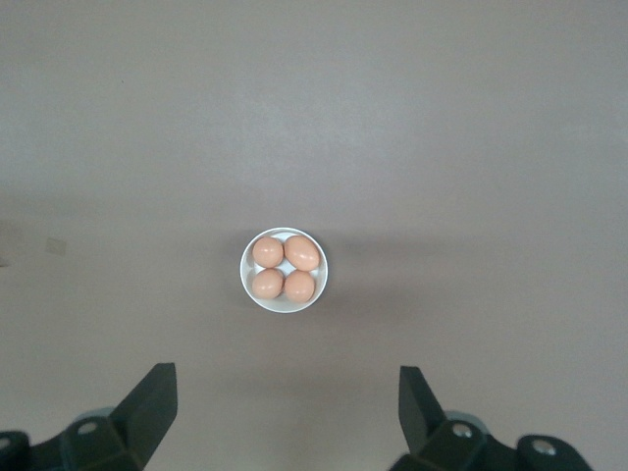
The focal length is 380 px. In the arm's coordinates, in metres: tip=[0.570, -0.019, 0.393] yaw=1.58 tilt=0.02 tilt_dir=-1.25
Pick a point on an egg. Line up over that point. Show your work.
Egg: pixel (301, 252)
Going straight down, the gripper lands at: (311, 248)
Error right in the picture ≈ -0.013 m
Error up in the picture ≈ -0.005 m
Picture right, in the arm's axes = (cos(yaw), sin(yaw)) = (cos(1.58), sin(1.58)) = (-0.009, 1.000)
Picture up, in the arm's axes = (-sin(yaw), cos(yaw)) = (-1.000, -0.009)
Move = error right × picture right + error up × picture up = -0.013 × (-0.009, 1.000) + (-0.005) × (-1.000, -0.009) = (0.005, -0.013) m
New position = tip + move = (0.570, -0.019) + (0.005, -0.013) = (0.575, -0.032) m
Length of the move = √(0.005² + (-0.013)²) = 0.014 m
Lined up already (within 0.02 m)? 0.014 < 0.02, so yes
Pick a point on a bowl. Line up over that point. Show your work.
Bowl: pixel (282, 304)
Going straight down, the gripper lands at: (311, 248)
Error right in the picture ≈ -0.043 m
Error up in the picture ≈ -0.082 m
Picture right, in the arm's axes = (cos(yaw), sin(yaw)) = (cos(1.58), sin(1.58)) = (-0.009, 1.000)
Picture up, in the arm's axes = (-sin(yaw), cos(yaw)) = (-1.000, -0.009)
Move = error right × picture right + error up × picture up = -0.043 × (-0.009, 1.000) + (-0.082) × (-1.000, -0.009) = (0.082, -0.042) m
New position = tip + move = (0.570, -0.019) + (0.082, -0.042) = (0.652, -0.061) m
Length of the move = √(0.082² + (-0.042)²) = 0.092 m
Lined up already (within 0.02 m)? 0.092 ≥ 0.02, so no
